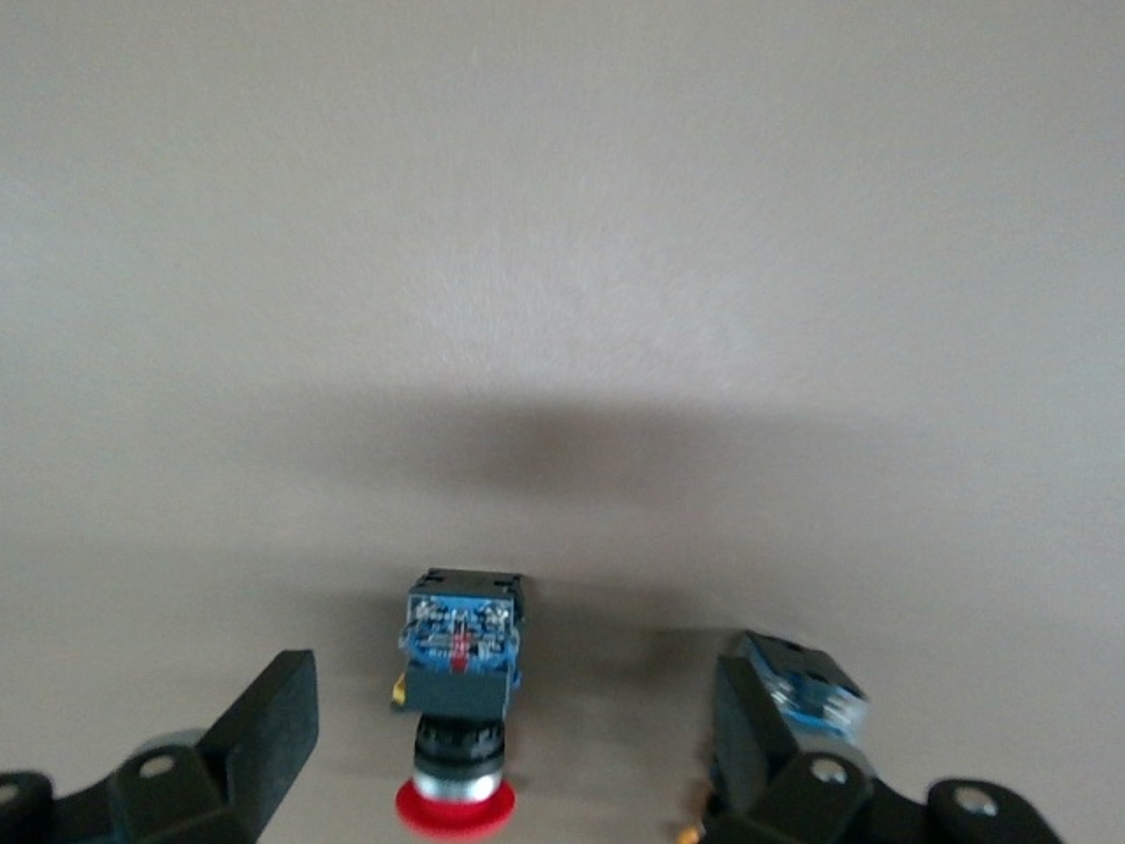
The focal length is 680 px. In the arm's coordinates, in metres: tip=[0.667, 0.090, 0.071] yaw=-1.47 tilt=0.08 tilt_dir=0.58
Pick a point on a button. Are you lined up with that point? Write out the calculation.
Button: at (459, 702)
Going straight down, the gripper lands at: (541, 588)
Gap right in the picture ~ -0.024 m
Gap up in the picture ~ -0.027 m
Picture right, in the arm's axes = (cos(yaw), sin(yaw)) = (cos(-1.47), sin(-1.47)) = (0.101, -0.995)
Picture up, in the arm's axes = (-sin(yaw), cos(yaw)) = (0.995, 0.101)
Move = gap right * picture right + gap up * picture up = -0.024 * (0.101, -0.995) + (-0.027) * (0.995, 0.101) = (-0.029, 0.021) m
New position = tip + move = (0.667, 0.090) + (-0.029, 0.021) = (0.638, 0.111) m
Length of the move = sqrt((-0.029)**2 + 0.021**2) = 0.036 m
Lined up (within 0.02 m)? 0.036 >= 0.02, so no
